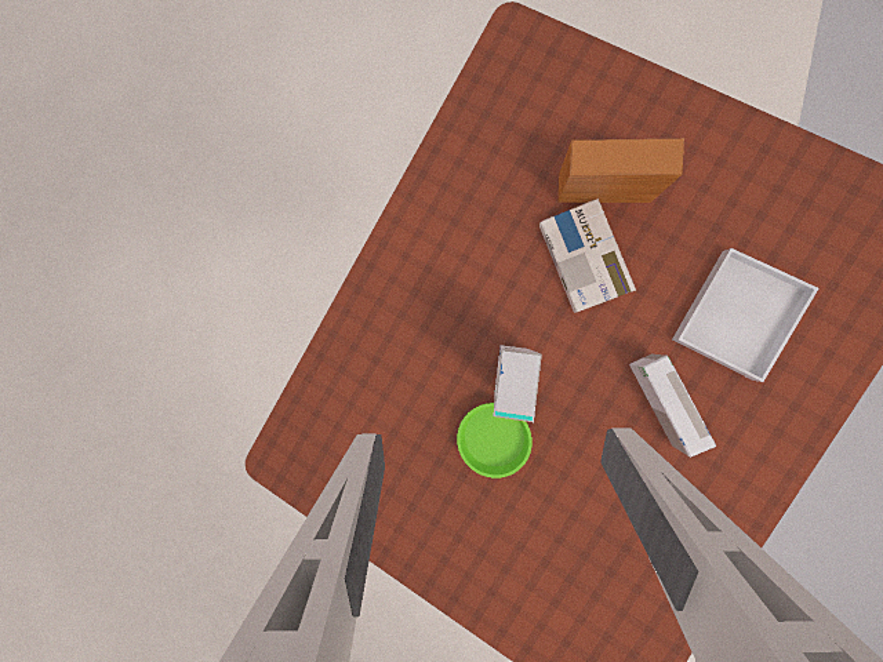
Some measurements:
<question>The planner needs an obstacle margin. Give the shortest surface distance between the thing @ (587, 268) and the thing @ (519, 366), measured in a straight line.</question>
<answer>0.042 meters</answer>
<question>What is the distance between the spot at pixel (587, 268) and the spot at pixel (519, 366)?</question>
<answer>0.116 meters</answer>
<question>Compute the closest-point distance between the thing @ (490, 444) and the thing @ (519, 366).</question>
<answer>0.007 meters</answer>
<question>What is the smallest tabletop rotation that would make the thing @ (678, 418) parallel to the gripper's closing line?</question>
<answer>65°</answer>
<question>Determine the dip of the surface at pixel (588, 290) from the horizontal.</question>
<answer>0°</answer>
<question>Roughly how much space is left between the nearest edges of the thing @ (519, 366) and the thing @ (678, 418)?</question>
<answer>0.071 meters</answer>
